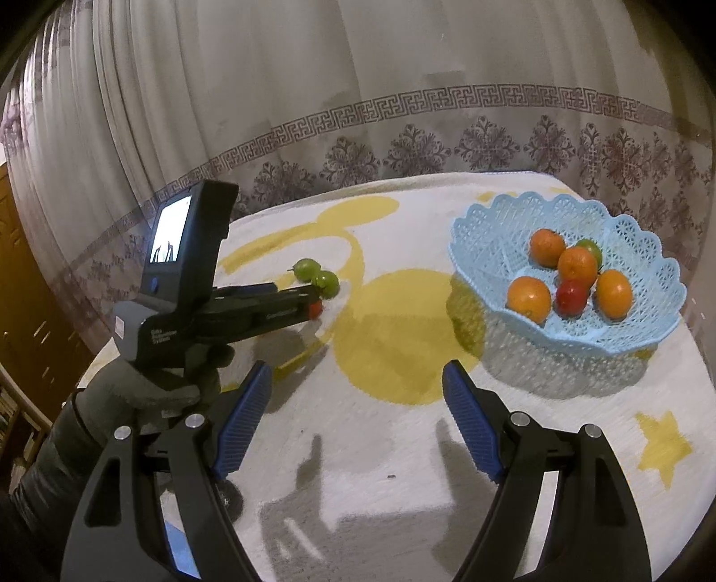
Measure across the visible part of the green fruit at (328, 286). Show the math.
Actual size ≈ 3.1 cm
Edges: (319, 271), (335, 296)
Apparent size = sqrt((335 - 319)^2 + (296 - 271)^2) = 30 px
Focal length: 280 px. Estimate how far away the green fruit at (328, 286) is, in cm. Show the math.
Depth = focal length * actual size / apparent size = 280 * 3.1 / 30 = 28.9 cm
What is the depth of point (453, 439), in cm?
14.6
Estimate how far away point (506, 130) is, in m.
0.435
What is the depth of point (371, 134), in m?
0.512
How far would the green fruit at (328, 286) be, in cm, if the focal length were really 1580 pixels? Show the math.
Depth = focal length * actual size / apparent size = 1580 * 3.1 / 30 = 163.3 cm
